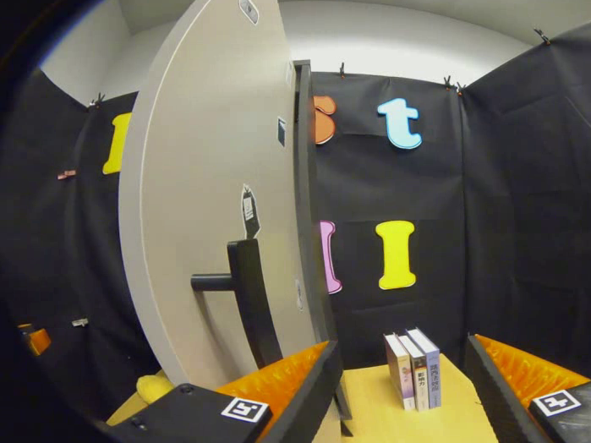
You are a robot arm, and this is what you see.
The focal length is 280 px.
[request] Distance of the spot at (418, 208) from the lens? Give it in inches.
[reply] Close to 39.7 inches.
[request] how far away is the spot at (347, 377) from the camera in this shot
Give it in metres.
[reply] Roughly 0.763 metres.
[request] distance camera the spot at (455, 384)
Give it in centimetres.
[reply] Its depth is about 55.2 centimetres.
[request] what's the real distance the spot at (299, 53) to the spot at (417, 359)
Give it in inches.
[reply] That's roughly 55.1 inches.
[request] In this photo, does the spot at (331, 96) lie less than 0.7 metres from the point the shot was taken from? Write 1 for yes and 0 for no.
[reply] 0
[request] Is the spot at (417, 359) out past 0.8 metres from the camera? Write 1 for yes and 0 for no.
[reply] 0
